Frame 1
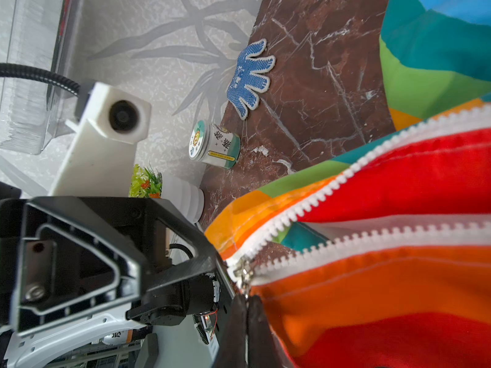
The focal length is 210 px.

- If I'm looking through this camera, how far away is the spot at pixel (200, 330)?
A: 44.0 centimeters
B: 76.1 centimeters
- A: 44.0 centimeters
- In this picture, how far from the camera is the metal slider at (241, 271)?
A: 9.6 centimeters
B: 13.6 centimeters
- A: 9.6 centimeters
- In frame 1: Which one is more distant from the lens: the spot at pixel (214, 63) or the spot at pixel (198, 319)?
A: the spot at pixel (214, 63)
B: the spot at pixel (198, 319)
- A: the spot at pixel (214, 63)
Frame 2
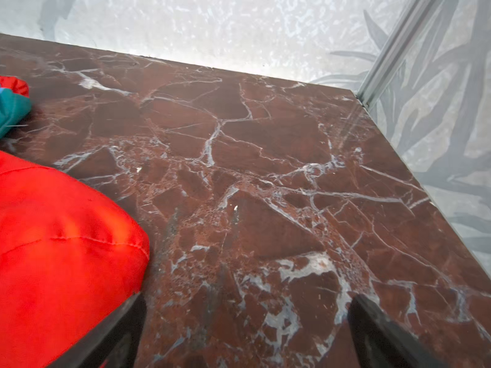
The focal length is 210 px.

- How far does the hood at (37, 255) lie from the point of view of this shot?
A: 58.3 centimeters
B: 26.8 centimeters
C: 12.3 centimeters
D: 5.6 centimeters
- C: 12.3 centimeters
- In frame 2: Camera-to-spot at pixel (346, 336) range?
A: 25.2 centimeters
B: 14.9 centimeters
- B: 14.9 centimeters
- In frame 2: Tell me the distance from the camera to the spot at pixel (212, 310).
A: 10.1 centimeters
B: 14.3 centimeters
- B: 14.3 centimeters
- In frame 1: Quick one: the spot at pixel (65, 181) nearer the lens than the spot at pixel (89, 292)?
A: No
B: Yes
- A: No
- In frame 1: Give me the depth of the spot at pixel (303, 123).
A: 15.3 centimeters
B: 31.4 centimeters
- B: 31.4 centimeters
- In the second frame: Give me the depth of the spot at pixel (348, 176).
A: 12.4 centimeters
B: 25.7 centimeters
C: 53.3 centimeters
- B: 25.7 centimeters
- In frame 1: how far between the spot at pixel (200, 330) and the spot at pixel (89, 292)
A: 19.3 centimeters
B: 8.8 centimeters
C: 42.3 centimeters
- C: 42.3 centimeters
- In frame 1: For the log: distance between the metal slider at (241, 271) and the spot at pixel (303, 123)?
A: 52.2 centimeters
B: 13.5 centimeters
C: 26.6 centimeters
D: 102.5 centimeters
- C: 26.6 centimeters
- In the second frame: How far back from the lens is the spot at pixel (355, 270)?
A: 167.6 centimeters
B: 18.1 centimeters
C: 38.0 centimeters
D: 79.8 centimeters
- B: 18.1 centimeters
